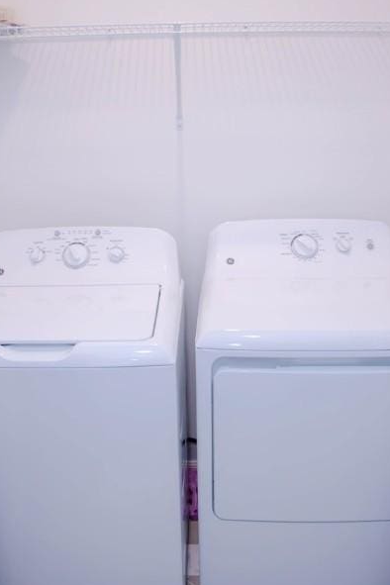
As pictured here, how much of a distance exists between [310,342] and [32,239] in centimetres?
99

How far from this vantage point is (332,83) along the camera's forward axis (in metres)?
1.86

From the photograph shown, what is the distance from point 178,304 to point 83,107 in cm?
81

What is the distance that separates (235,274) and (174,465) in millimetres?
639

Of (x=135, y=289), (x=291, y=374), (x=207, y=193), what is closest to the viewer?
(x=291, y=374)

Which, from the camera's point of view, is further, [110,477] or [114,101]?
[114,101]

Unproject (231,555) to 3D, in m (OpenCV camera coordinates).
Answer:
(0.11, 0.78, 1.57)

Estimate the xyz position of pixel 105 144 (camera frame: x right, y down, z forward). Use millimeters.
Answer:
(-322, -534, 1912)

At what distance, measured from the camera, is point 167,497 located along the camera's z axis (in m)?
1.42

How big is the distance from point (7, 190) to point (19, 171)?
84mm

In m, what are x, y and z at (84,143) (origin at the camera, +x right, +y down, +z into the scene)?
(-0.40, -0.54, 1.91)

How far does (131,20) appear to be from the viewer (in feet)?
5.87

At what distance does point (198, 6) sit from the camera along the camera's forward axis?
1.78 meters

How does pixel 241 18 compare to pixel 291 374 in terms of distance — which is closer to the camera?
pixel 291 374

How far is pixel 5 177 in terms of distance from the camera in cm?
194

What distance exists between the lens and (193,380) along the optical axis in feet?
7.10

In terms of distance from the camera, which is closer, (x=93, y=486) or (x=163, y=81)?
(x=93, y=486)

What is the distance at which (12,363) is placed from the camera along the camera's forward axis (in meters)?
1.30

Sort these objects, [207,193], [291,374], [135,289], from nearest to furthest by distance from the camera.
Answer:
[291,374] → [135,289] → [207,193]

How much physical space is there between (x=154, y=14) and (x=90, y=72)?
289mm

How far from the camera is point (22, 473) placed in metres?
1.39

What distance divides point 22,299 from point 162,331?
1.63 feet

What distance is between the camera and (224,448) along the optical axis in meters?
1.45
